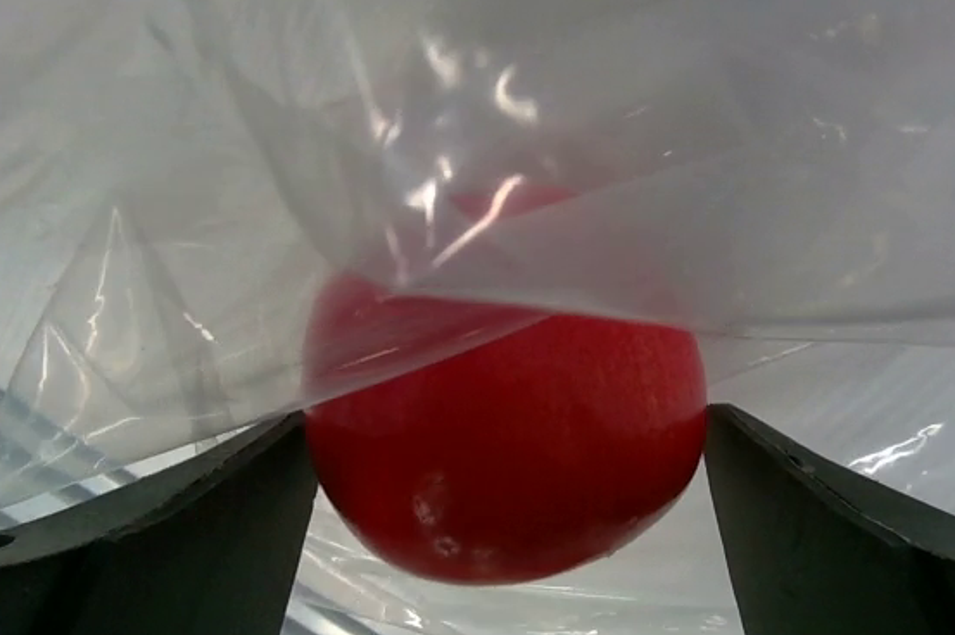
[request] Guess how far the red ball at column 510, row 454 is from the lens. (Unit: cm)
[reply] About 11.5 centimetres from the camera.
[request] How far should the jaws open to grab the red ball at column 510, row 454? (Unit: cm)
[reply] That'd be about 4.3 centimetres.
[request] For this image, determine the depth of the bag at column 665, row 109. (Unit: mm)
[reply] Close to 156 millimetres.
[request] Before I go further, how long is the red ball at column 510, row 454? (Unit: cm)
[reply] I make the red ball at column 510, row 454 about 7.4 centimetres.
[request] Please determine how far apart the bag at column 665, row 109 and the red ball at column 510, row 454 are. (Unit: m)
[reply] About 0.090 metres, straight-line.
